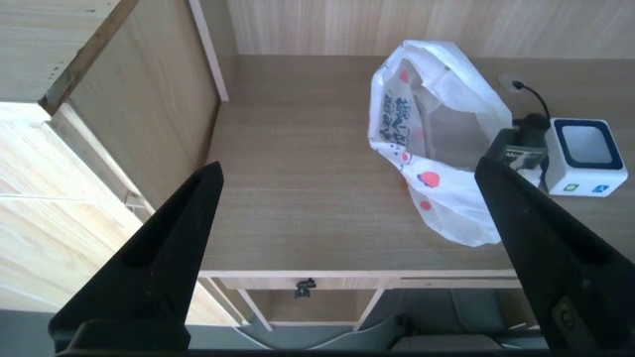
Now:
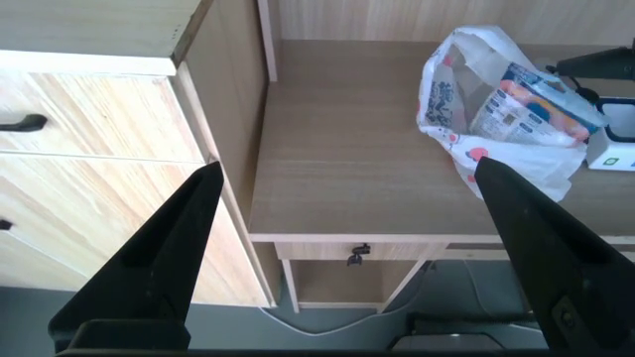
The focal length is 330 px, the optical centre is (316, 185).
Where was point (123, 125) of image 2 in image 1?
[18, 166]
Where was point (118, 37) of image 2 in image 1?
out of view
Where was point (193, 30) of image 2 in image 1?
[84, 65]
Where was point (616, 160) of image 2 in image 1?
[576, 186]
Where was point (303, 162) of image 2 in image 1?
[247, 189]
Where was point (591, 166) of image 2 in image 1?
[552, 192]
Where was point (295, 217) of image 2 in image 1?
[233, 251]
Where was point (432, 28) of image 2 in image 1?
[394, 42]
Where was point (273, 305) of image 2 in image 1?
[245, 324]
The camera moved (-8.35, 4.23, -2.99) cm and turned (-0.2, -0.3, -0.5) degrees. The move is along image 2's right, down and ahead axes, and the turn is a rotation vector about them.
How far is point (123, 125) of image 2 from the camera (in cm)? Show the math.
Match in image 1: (18, 166)
Lens distortion: small
With the camera's turn undone = (18, 166) rotated by (0.2, 0.3, 0.5) degrees = (21, 162)
Shift in x = 21 − 123 = -102 px
Pixels from centre = 21 − 316 = -295 px
Depth = (focal length × move right − pixels from centre × move ahead) ÷ shift = (330 × (-8.35) − (-295) × (-2.99)) ÷ (-102) = (-2755.5 − 882.05) ÷ (-102) = -3637.55 ÷ (-102) = 35.7 cm
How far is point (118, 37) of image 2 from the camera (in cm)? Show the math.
Match in image 1: out of view, so can't triangulate
Depth by eye ≈ 29.2 cm
